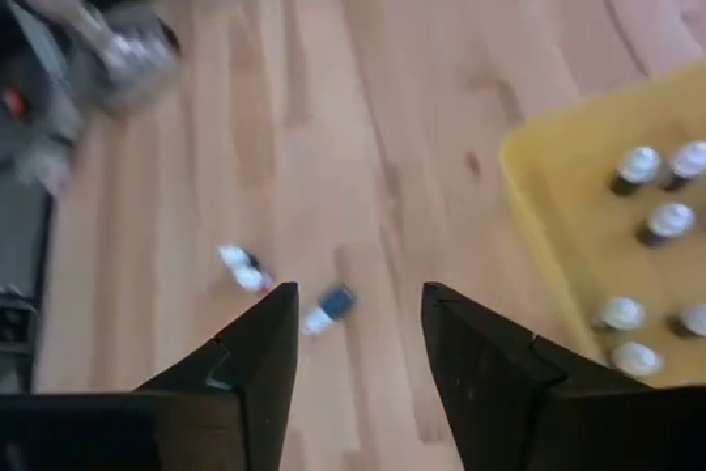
Suppose a sheet of paper hides the photo's left half. Would most of the yellow tray located at (564, 151) be hidden?
no
If a pan meant to centre the cap located at (692, 161) went the wrong way, which edge of the view would the cap located at (692, 161) drift toward, right or left?
right
After a horizontal flip of this photo, the small white-capped bottle located at (668, 223) would be on which side of the gripper: right or left?
left
For the small white-capped bottle located at (668, 223) to come late in a sideways sweep across the picture, which side should the sweep start on, left or right?
left
